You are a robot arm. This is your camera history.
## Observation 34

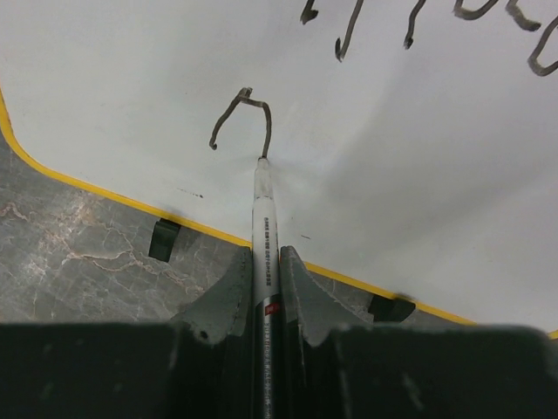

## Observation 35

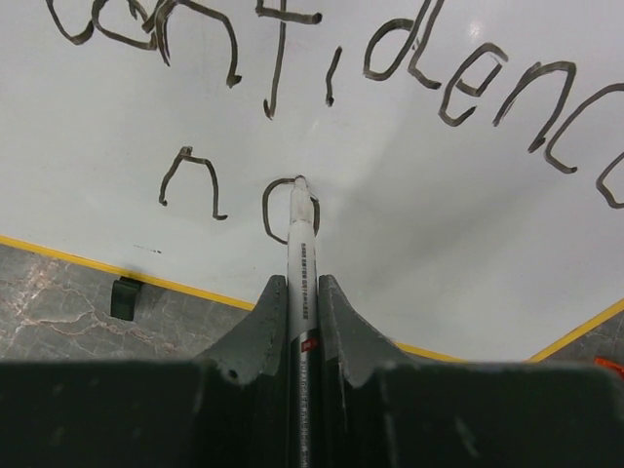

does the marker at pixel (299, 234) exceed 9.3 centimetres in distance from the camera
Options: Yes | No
Yes
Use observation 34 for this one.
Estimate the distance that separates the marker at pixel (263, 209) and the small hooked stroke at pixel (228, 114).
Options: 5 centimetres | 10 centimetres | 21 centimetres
5 centimetres
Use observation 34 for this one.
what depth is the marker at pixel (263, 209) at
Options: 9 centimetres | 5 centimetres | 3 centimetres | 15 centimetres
15 centimetres
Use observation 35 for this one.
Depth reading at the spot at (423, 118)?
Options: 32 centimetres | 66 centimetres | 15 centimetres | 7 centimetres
15 centimetres
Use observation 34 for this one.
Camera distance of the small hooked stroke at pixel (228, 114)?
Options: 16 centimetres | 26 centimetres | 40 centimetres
16 centimetres
